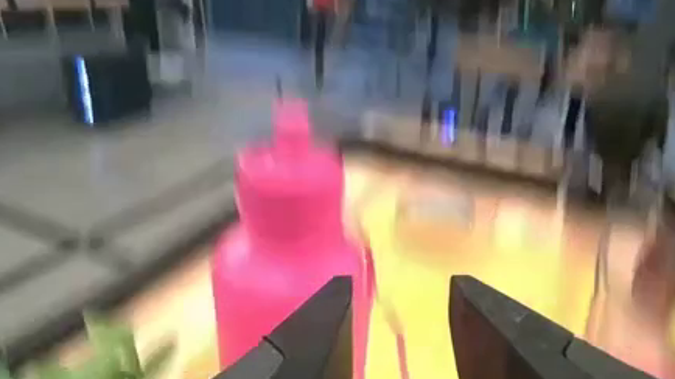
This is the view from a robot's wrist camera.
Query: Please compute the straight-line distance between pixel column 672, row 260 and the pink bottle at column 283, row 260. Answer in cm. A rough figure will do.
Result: approximately 36 centimeters
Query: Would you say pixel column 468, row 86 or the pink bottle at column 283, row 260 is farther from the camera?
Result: pixel column 468, row 86
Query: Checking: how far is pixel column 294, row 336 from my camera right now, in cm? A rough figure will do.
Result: approximately 7 centimeters
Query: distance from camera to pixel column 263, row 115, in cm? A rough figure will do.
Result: approximately 402 centimeters
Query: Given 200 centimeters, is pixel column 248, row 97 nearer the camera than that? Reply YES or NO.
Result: NO
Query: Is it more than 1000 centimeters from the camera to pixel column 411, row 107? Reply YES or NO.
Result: NO
